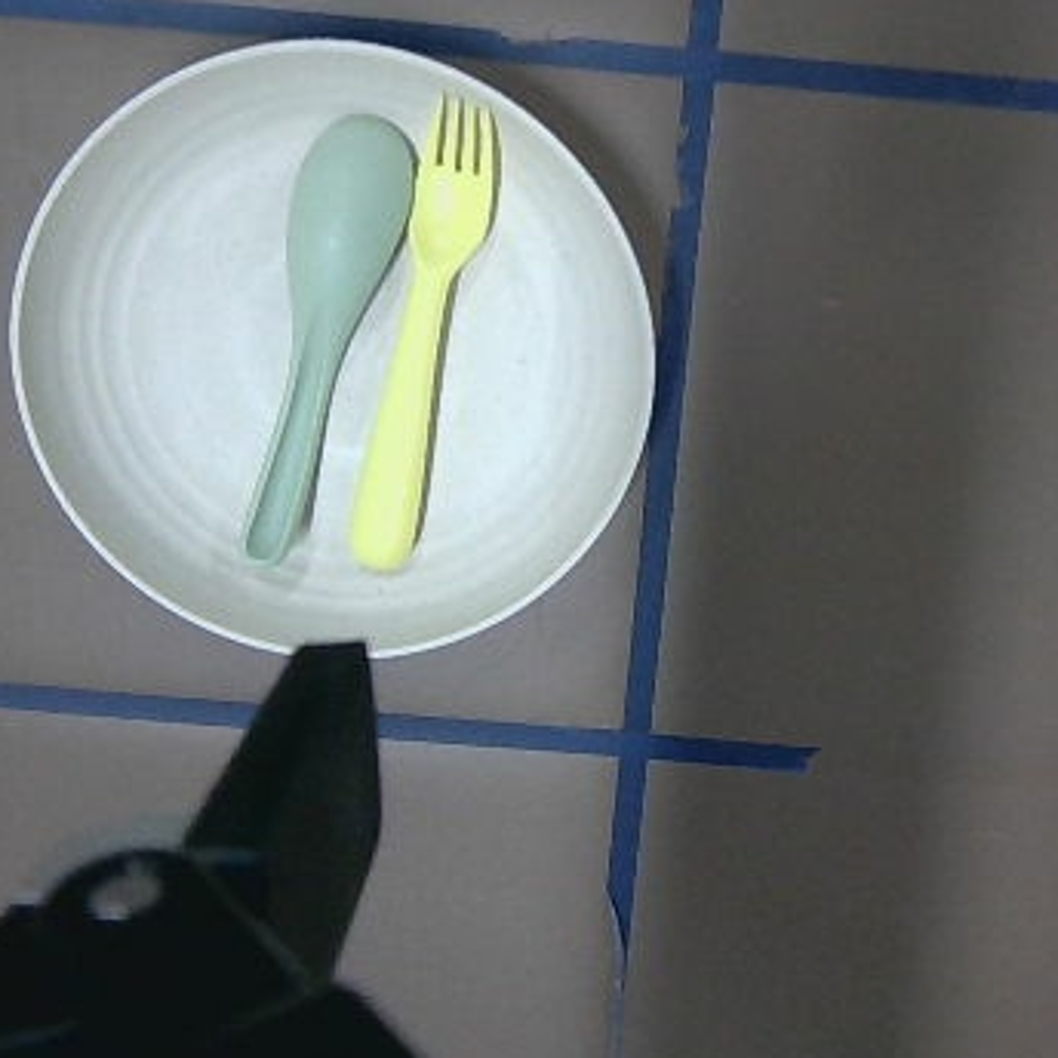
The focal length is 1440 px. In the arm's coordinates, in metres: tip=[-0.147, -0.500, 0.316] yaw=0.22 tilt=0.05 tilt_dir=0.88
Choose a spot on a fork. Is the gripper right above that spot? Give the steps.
Fork: pixel (459, 173)
Going straight down, the gripper lands at: (721, 277)
Offset right in the image ~ -0.081 m
Offset up in the image ~ 0.037 m
Image right, in the arm's axes = (cos(yaw), sin(yaw)) = (cos(0.22), sin(0.22)) = (0.976, 0.218)
Image up, in the arm's axes = (-sin(yaw), cos(yaw)) = (-0.218, 0.976)
Move = offset right * image right + offset up * image up = -0.081 * (0.976, 0.218) + 0.037 * (-0.218, 0.976) = (-0.087, 0.018) m
New position = tip + move = (-0.147, -0.500) + (-0.087, 0.018) = (-0.234, -0.482) m
Length of the move = sqrt((-0.087)**2 + 0.018**2) = 0.089 m
Lined up (within 0.02 m)? 0.089 >= 0.02, so no
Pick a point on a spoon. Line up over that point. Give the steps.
Spoon: pixel (355, 179)
Going straight down, the gripper lands at: (721, 277)
Offset right in the image ~ -0.115 m
Offset up in the image ~ 0.034 m
Image right, in the arm's axes = (cos(yaw), sin(yaw)) = (cos(0.22), sin(0.22)) = (0.976, 0.218)
Image up, in the arm's axes = (-sin(yaw), cos(yaw)) = (-0.218, 0.976)
Move = offset right * image right + offset up * image up = -0.115 * (0.976, 0.218) + 0.034 * (-0.218, 0.976) = (-0.120, 0.008) m
New position = tip + move = (-0.147, -0.500) + (-0.120, 0.008) = (-0.267, -0.492) m
Length of the move = sqrt((-0.120)**2 + 0.008**2) = 0.120 m
Lined up before the move (within 0.02 m)? 0.120 >= 0.02, so no
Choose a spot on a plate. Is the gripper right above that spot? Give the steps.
Plate: pixel (152, 302)
Going straight down, the gripper lands at: (721, 277)
Offset right in the image ~ -0.185 m
Offset up in the image ~ -0.005 m
Image right, in the arm's axes = (cos(yaw), sin(yaw)) = (cos(0.22), sin(0.22)) = (0.976, 0.218)
Image up, in the arm's axes = (-sin(yaw), cos(yaw)) = (-0.218, 0.976)
Move = offset right * image right + offset up * image up = -0.185 * (0.976, 0.218) + (-0.005) * (-0.218, 0.976) = (-0.179, -0.045) m
New position = tip + move = (-0.147, -0.500) + (-0.179, -0.045) = (-0.326, -0.545) m
Length of the move = sqrt((-0.179)**2 + (-0.045)**2) = 0.185 m
Lined up (within 0.02 m)? 0.185 >= 0.02, so no
